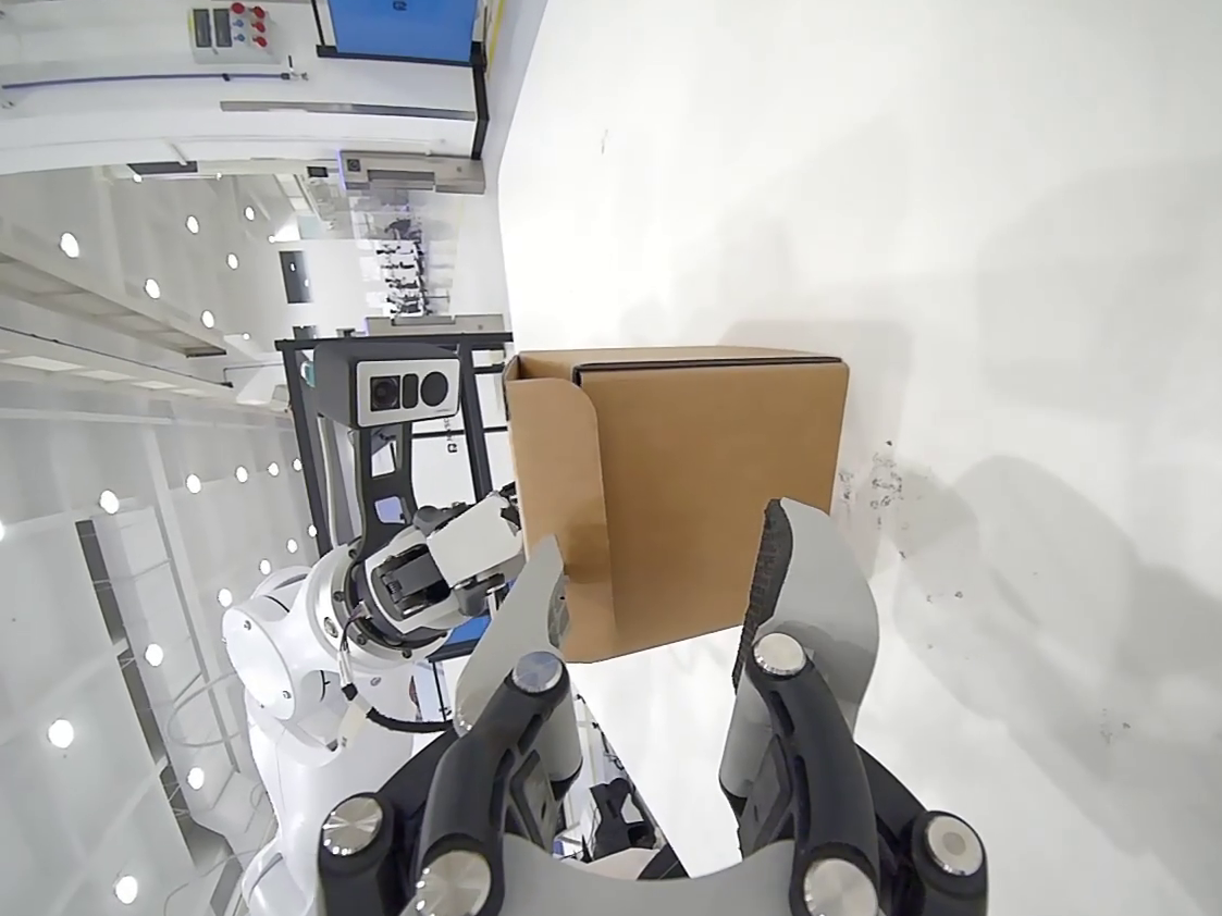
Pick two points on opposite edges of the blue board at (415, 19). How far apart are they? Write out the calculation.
Actual size ≈ 67.7 cm
Opposite edges: (331, 19), (473, 19)
Size in pixels = 473 - 331 = 142 px
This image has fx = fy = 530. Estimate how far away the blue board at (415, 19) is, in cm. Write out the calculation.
Depth = focal length · actual size / size in pixels = 530 · 67.7 / 142 = 252.7 cm
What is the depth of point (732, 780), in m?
0.09
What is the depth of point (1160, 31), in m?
0.07
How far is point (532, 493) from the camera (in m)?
0.12
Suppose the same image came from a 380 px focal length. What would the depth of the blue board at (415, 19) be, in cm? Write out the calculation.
Depth = focal length · actual size / size in pixels = 380 · 67.7 / 142 = 181.2 cm
